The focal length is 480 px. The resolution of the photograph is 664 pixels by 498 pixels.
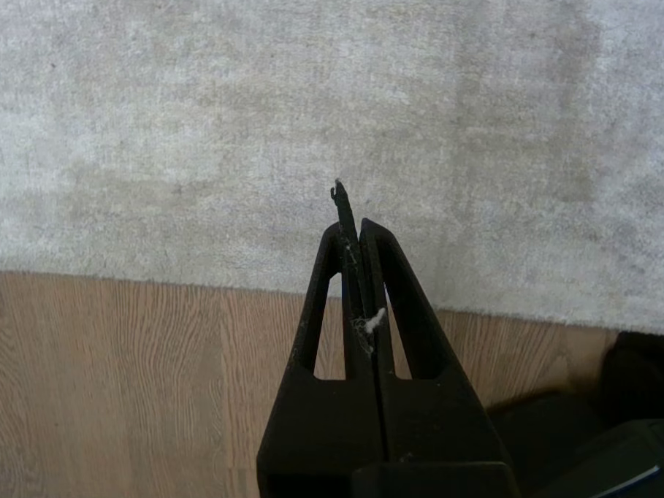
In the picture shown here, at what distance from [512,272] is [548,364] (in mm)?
142

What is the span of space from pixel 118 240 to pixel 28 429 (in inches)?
12.62

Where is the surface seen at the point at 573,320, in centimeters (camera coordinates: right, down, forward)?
(25.4, 7.6, 50.4)

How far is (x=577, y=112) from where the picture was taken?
0.434 metres

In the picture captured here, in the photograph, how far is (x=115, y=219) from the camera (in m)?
0.482

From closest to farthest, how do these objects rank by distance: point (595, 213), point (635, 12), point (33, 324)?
point (635, 12) < point (595, 213) < point (33, 324)

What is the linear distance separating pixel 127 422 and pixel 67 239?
0.852 ft

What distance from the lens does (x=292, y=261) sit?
49.6 cm

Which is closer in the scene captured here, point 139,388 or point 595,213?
point 595,213

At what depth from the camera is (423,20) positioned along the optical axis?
40.6 cm

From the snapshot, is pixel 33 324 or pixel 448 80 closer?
pixel 448 80

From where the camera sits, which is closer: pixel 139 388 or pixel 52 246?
pixel 52 246

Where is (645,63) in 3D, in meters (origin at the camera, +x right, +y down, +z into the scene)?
(0.271, -0.160, 0.418)

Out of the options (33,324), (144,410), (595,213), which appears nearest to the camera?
(595,213)

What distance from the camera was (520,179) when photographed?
0.458m

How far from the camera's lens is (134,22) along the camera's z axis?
1.340 feet

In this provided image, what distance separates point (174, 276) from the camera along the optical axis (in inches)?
19.89

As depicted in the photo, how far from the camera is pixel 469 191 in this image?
464 millimetres

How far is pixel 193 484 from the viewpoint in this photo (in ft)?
2.093

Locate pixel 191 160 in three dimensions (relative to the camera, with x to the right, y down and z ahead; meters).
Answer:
(-0.136, -0.086, 0.456)

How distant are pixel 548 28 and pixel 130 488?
73.9 centimetres

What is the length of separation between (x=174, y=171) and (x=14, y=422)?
421 millimetres

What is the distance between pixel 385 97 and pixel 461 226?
0.148 m
